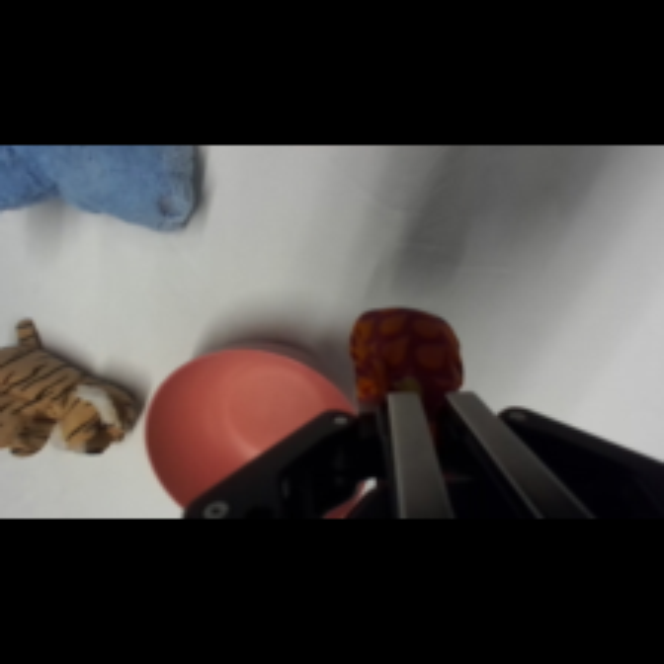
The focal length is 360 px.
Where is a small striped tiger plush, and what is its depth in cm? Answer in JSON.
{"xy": [42, 398], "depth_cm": 28.5}
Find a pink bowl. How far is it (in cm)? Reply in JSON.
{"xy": [223, 410], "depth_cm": 31.8}
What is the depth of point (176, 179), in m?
0.230
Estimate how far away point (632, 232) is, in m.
0.250
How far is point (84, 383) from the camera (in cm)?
30.6
